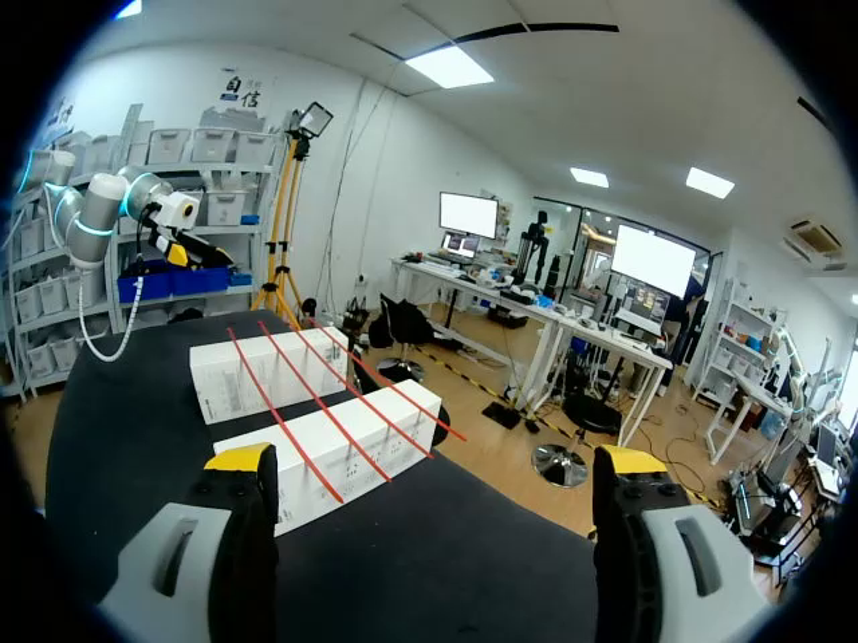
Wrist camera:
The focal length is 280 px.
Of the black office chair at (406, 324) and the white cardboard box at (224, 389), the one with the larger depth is the black office chair.
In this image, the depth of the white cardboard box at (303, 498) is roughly 229 mm.
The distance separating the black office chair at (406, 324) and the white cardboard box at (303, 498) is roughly 1675 mm.
